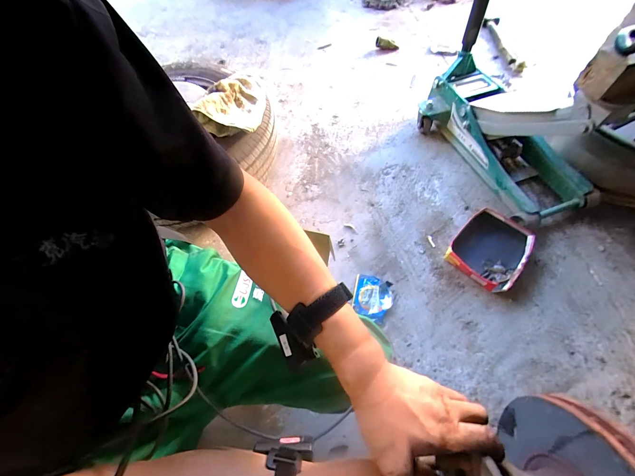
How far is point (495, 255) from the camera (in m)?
0.744
